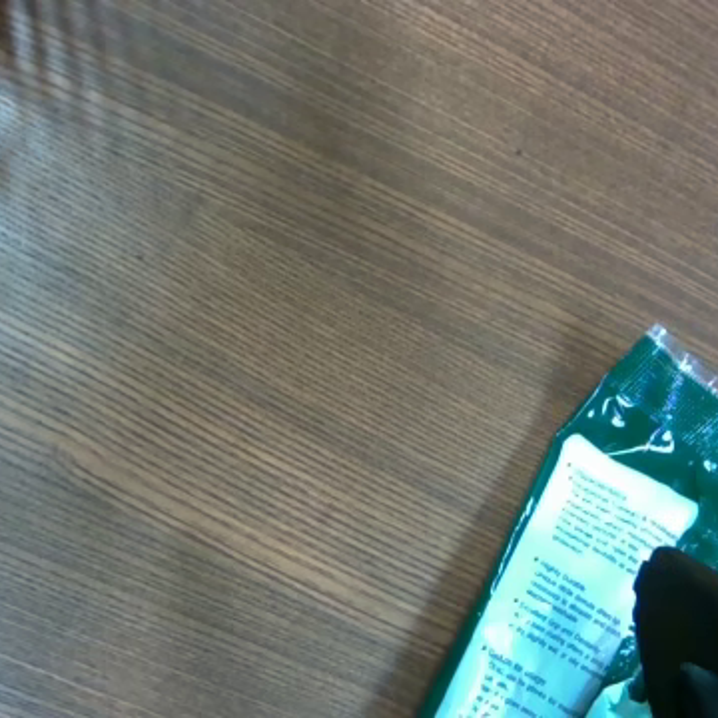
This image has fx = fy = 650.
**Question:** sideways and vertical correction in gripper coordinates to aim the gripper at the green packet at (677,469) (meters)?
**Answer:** 0.134m to the right / 0.063m down

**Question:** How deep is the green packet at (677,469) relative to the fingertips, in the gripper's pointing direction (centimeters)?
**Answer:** Approximately 11.8cm

